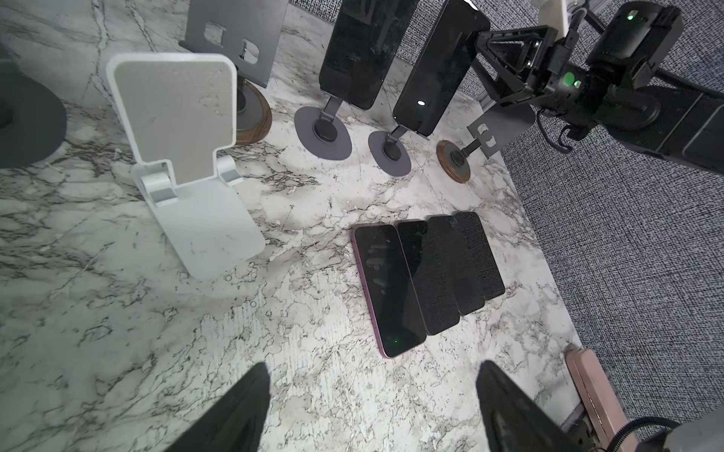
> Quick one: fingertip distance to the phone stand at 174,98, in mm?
About 184 millimetres.
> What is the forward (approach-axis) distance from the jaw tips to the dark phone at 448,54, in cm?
About 32.0 centimetres.
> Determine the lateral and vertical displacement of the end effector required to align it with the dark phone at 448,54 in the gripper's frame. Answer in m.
Right by 0.101 metres; up by 0.133 metres.
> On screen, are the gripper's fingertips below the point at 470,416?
No.
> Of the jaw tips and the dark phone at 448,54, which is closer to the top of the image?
The dark phone at 448,54.
